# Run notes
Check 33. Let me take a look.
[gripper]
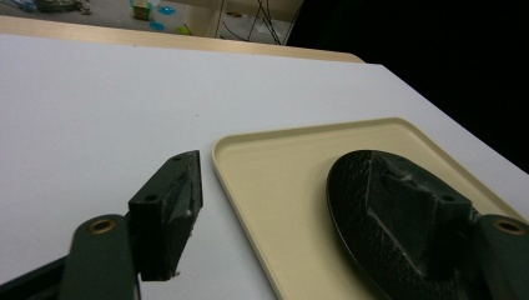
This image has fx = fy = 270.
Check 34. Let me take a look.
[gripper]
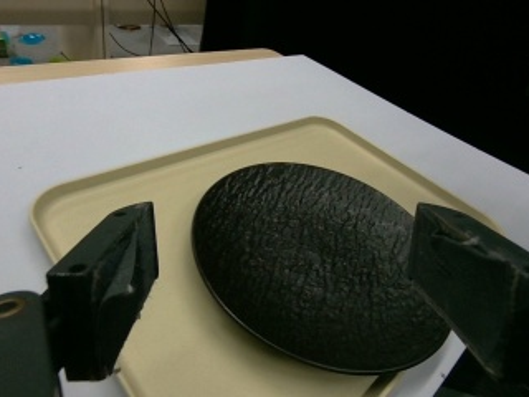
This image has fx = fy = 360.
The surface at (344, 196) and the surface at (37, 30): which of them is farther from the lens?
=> the surface at (37, 30)
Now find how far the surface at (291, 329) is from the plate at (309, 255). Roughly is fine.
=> approx. 8cm
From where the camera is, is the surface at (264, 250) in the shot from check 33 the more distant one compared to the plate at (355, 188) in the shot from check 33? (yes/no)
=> no
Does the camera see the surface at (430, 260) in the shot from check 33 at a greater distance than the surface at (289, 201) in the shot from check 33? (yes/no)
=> no
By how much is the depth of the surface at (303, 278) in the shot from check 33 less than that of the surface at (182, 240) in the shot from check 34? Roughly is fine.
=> 7cm
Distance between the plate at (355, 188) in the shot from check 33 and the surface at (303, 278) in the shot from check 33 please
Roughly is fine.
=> approx. 12cm
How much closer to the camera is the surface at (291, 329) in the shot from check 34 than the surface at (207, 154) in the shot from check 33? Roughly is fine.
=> 6cm
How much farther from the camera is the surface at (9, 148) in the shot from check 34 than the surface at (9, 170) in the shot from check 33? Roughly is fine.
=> 12cm
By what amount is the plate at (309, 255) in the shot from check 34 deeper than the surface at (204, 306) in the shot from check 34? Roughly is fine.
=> approx. 4cm
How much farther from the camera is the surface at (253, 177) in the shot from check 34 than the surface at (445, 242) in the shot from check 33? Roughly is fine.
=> 27cm
